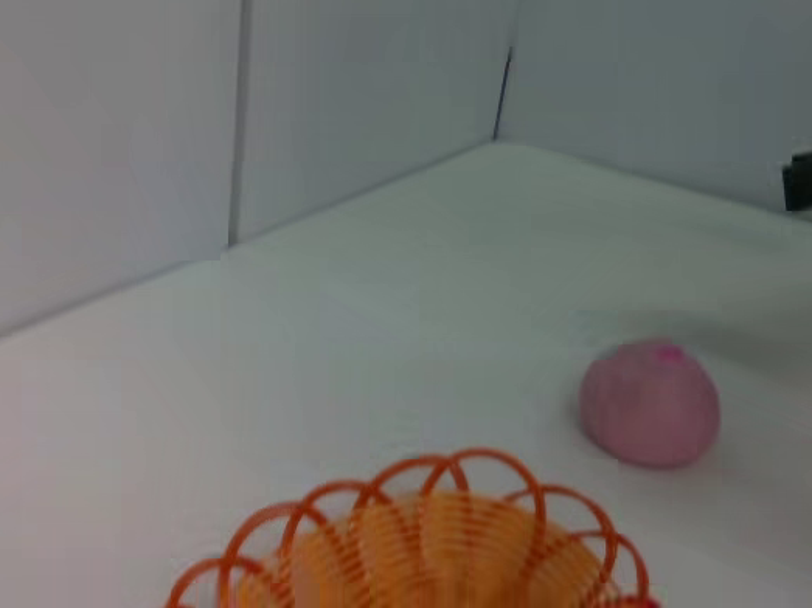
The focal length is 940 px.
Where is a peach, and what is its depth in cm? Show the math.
Position in the image: (651, 399)
Opposite edges: (578, 404), (719, 404)
Span in the image = 719 - 578 = 141 px
Physical span ≈ 6.5 cm
Distance from the camera = focal length * physical span / span in the image = 940 * 6.5 / 141 = 43.3 cm
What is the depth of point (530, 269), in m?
0.65
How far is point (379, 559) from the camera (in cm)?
33.1
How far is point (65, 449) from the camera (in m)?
0.40
